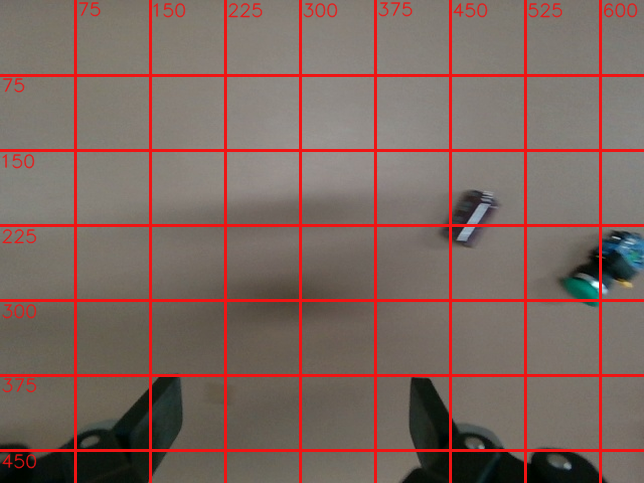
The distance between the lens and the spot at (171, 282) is 39 centimetres.
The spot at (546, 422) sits 44 centimetres from the camera.
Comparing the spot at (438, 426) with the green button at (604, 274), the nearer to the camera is the spot at (438, 426).
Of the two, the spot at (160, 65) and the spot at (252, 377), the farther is the spot at (252, 377).
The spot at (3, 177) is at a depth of 37 centimetres.
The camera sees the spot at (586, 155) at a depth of 39 centimetres.
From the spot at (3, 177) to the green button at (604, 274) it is 59 centimetres.
